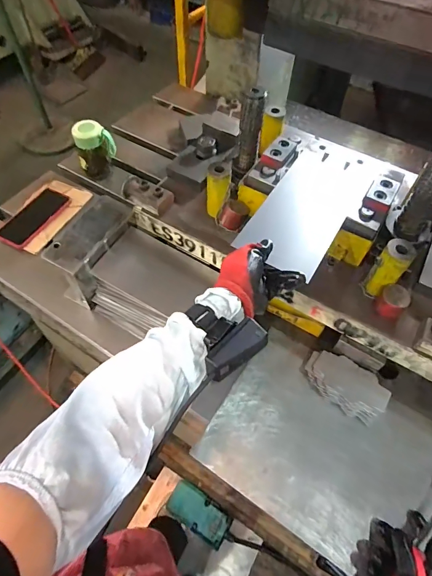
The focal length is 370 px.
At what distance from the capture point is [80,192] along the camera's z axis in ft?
2.763

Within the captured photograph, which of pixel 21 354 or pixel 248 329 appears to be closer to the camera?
pixel 248 329

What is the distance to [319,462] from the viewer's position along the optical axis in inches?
22.60

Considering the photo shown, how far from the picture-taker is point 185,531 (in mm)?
1160

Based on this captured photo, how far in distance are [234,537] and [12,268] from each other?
1069 millimetres

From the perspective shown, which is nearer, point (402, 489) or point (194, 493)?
point (402, 489)

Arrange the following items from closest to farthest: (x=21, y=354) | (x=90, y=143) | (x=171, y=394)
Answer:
(x=171, y=394) < (x=90, y=143) < (x=21, y=354)

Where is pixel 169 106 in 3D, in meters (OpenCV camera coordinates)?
(-0.139, -0.543, 1.070)

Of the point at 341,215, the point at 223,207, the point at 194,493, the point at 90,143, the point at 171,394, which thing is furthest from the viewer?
the point at 194,493

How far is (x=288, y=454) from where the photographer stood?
577 mm

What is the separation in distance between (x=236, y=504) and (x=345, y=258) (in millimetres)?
979

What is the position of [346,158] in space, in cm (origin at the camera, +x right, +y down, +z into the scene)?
(22.8, -22.6, 62.4)

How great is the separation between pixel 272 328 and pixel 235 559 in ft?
3.057

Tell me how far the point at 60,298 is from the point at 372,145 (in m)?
1.199

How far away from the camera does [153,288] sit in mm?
674

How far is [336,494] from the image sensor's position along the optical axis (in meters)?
0.554

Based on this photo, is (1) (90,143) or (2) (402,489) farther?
(1) (90,143)

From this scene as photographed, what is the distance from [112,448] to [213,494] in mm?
1072

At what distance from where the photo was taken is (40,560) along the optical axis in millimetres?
236

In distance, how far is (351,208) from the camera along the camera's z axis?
0.558 m

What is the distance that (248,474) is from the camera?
56.4 cm

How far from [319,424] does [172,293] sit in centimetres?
33.7

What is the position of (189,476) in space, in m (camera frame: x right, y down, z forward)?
(-0.087, 0.630, 1.257)
